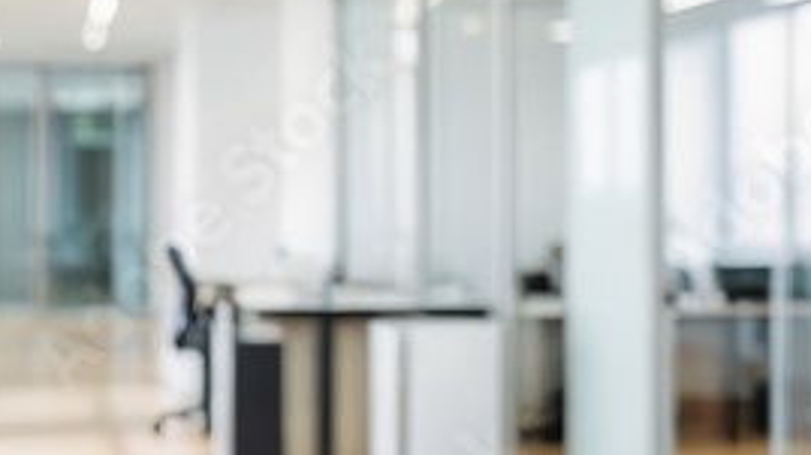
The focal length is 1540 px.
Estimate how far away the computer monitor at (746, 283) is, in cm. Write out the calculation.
Edge pixels: (717, 282), (770, 281)
Real span ≈ 28.7 cm
Apparent span = √((770 − 717)² + (282 − 281)²) = 53 px
Depth = focal length × real span ÷ apparent span = 1540 × 28.7 ÷ 53 = 833.9 cm
